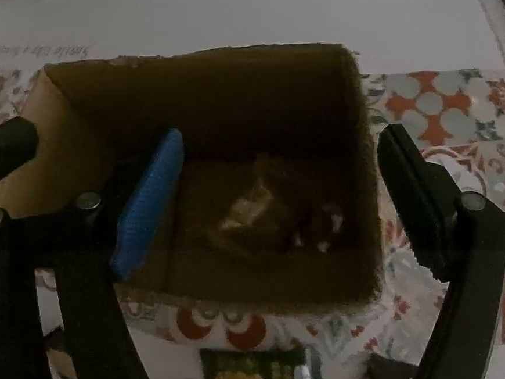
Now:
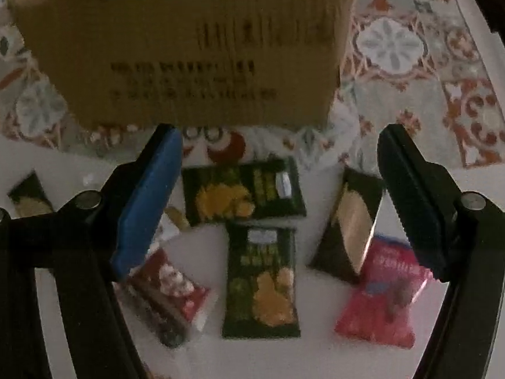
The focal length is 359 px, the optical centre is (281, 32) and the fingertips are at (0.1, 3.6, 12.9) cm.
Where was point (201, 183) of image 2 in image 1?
[218, 370]
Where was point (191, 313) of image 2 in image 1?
out of view
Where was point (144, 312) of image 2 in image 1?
out of view
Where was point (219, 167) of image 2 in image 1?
[237, 354]
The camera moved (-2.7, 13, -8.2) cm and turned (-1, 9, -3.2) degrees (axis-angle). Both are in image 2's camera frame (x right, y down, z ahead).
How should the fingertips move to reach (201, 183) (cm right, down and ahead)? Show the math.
Same point in image 1: (218, 370)
Lens distortion: too large to triangulate
Estimated depth ≈ 25.2 cm
Right of the camera ≈ -6.1 cm
Down from the camera ≈ 11.6 cm
From the fingertips = (right, down, depth) - fingertips = (-6.1, 11.6, 25.2) - (0.1, 3.6, 12.9) = (-6.2, 8.0, 12.3) cm
Between the fingers? no
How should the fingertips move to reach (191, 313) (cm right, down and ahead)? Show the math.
Same point in image 1: out of view, so can't triangulate
Estimated depth ≈ 17.8 cm
Right of the camera ≈ -6.0 cm
Down from the camera ≈ 18.6 cm
From the fingertips = (right, down, depth) - fingertips = (-6.0, 18.6, 17.8) - (0.1, 3.6, 12.9) = (-6.1, 15.0, 4.9) cm
Between the fingers? no
